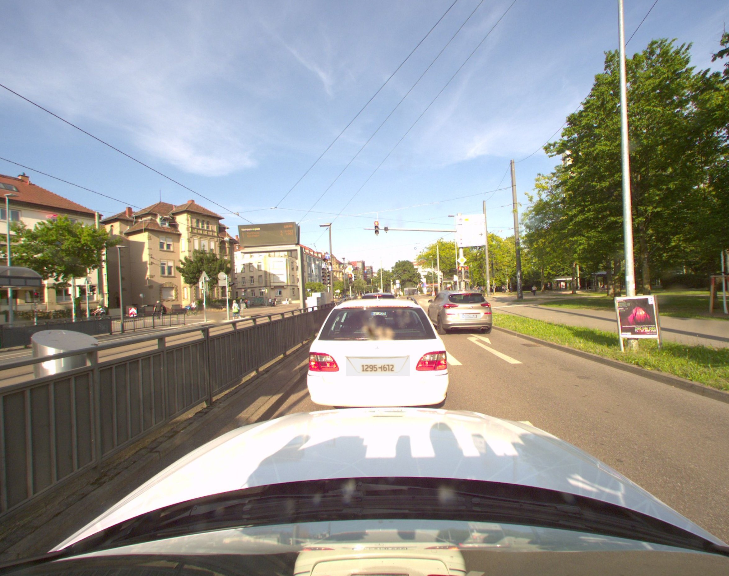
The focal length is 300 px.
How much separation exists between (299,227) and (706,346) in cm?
996

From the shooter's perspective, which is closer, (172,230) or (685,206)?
(685,206)

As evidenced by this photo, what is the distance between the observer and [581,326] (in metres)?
9.38

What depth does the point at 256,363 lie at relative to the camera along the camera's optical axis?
5.11 meters

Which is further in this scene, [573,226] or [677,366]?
[573,226]

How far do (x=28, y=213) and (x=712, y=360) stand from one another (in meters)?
53.5

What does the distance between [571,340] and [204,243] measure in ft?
179

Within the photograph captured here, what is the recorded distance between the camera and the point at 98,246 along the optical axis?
30018 mm

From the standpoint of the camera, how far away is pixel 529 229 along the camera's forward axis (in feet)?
79.9

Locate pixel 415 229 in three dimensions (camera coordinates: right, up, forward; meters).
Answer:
(3.32, 3.67, 19.22)

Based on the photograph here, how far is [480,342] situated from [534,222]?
1975 cm

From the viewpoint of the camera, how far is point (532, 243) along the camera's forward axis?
881 inches

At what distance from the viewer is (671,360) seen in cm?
514

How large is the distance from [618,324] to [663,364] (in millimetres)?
1454

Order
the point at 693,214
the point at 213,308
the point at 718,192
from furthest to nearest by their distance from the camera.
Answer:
the point at 213,308
the point at 693,214
the point at 718,192

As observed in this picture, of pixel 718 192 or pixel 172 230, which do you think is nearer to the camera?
pixel 718 192

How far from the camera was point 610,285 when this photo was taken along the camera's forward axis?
27.9m

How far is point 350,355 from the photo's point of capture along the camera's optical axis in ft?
11.3

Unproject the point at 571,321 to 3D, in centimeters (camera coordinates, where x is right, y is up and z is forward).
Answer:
(793, -128, 1116)

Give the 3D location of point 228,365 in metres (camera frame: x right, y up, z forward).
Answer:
(-1.87, -1.05, 4.23)

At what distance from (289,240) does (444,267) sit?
6183 centimetres

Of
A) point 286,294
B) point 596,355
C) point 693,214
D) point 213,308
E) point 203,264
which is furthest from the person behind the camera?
point 286,294

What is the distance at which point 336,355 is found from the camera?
3.43 metres
